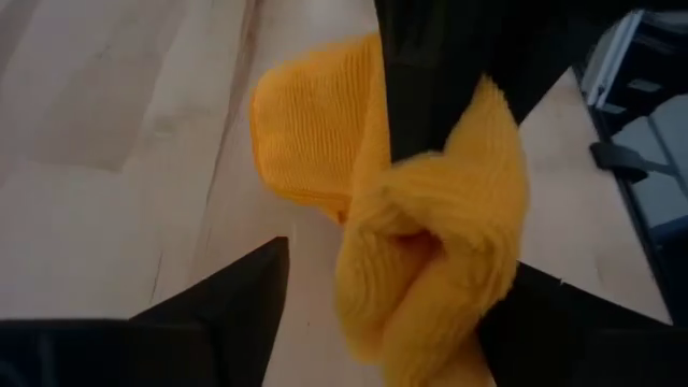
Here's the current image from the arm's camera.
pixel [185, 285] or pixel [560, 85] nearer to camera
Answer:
pixel [185, 285]
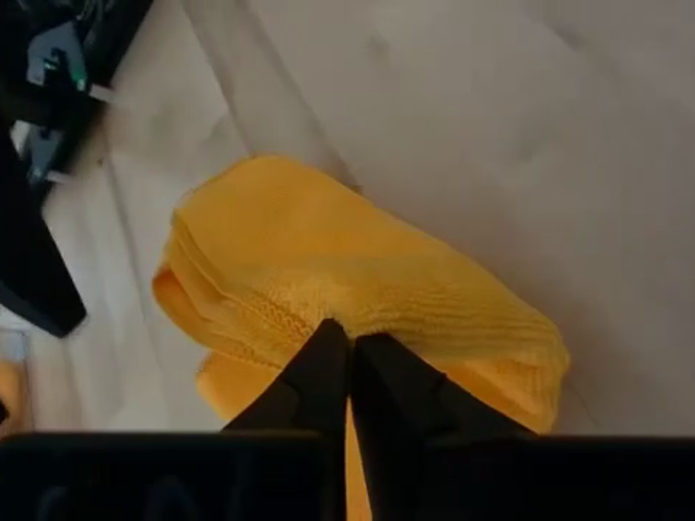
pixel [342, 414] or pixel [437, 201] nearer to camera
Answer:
pixel [342, 414]
